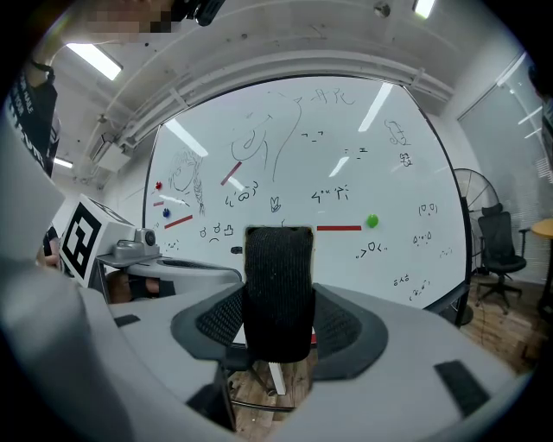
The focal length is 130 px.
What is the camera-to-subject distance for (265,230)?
10.3 centimetres

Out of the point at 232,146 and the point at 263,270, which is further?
the point at 232,146

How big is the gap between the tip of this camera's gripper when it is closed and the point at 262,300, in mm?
19

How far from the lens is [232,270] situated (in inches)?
4.89

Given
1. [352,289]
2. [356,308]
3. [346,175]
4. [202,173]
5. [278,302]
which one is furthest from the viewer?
[202,173]

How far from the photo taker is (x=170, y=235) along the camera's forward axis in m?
0.342

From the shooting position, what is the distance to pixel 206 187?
338 millimetres

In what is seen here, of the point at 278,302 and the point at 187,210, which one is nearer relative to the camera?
the point at 278,302

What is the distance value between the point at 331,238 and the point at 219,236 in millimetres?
275

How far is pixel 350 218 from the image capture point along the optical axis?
280mm

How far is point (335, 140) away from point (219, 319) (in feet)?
1.363

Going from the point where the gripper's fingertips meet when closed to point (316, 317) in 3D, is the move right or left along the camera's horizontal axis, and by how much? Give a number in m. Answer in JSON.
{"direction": "right", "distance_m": 0.038}

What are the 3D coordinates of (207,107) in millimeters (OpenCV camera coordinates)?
(-282, -452, 387)

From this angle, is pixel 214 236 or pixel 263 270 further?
pixel 214 236

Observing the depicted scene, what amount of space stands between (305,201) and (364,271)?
218 mm

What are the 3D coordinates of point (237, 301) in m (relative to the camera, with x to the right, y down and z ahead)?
(-0.032, 0.064, 0.090)

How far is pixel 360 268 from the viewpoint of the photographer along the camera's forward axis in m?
0.264

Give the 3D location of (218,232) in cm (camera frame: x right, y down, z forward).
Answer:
(-15.6, 3.3, 31.9)

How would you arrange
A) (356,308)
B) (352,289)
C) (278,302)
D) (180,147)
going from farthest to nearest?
(180,147) → (352,289) → (278,302) → (356,308)

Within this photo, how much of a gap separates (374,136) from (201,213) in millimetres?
545

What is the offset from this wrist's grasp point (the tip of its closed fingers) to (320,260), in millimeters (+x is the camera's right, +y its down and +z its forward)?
(102, 38, 173)

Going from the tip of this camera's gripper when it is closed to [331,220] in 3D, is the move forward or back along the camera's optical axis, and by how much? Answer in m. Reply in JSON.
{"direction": "forward", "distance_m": 0.179}

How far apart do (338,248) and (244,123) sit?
1.463 ft

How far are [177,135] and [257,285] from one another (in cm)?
62.4

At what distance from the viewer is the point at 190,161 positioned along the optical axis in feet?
1.182

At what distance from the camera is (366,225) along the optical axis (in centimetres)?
27.3

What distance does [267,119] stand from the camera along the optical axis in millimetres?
339
